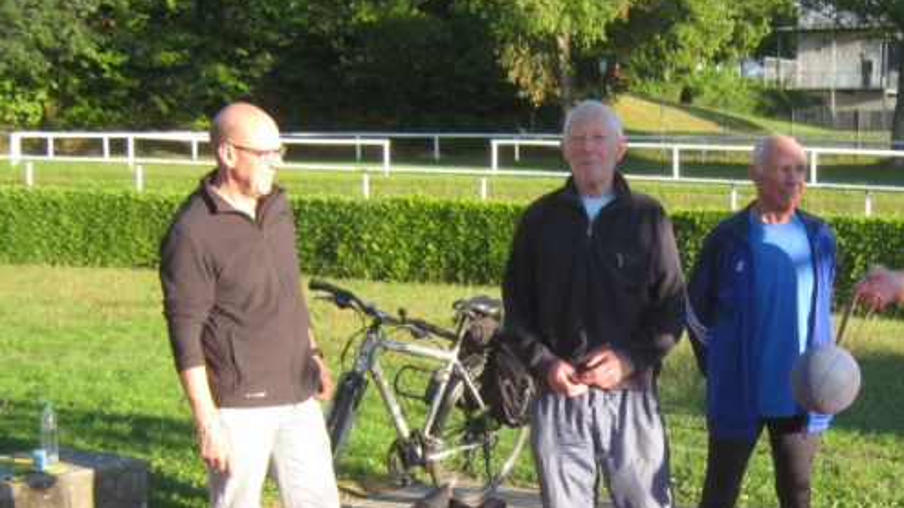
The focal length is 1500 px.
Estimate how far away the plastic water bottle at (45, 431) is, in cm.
711.3
